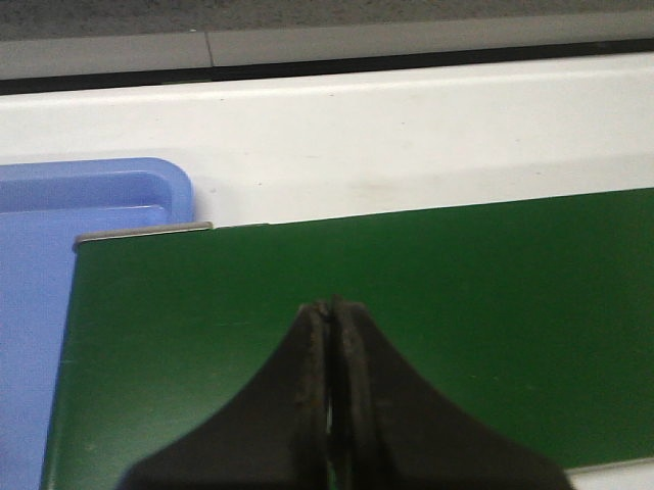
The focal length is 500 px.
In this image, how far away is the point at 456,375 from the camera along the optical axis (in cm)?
25.4

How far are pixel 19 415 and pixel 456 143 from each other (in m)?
0.357

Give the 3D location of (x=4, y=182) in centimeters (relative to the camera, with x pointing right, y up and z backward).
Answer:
(-22.2, 2.8, -34.7)

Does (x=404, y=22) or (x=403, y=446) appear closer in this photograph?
(x=403, y=446)

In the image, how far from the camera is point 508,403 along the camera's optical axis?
0.812ft

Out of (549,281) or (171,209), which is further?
(171,209)

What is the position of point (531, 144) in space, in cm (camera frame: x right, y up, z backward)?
(16.5, 6.3, -40.8)

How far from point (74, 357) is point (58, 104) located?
0.258 m

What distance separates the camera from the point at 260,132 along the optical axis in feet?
1.356

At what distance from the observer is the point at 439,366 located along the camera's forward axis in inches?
10.07

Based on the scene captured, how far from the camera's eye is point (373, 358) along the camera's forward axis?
85 millimetres

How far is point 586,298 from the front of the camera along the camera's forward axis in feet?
0.906

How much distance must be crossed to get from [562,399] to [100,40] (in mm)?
404

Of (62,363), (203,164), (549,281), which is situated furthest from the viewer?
(203,164)

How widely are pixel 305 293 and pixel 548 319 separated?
0.131 m

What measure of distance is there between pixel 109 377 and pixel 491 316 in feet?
0.650

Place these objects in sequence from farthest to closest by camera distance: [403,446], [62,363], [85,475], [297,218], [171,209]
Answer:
[297,218] → [171,209] → [62,363] → [85,475] → [403,446]

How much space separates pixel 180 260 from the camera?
281 mm

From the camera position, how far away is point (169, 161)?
397 millimetres

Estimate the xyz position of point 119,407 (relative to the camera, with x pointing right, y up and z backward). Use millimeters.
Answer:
(-101, -90, -244)

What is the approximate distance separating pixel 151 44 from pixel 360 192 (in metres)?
0.209

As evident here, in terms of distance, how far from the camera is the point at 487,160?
0.399 m

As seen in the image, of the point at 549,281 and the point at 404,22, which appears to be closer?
the point at 549,281
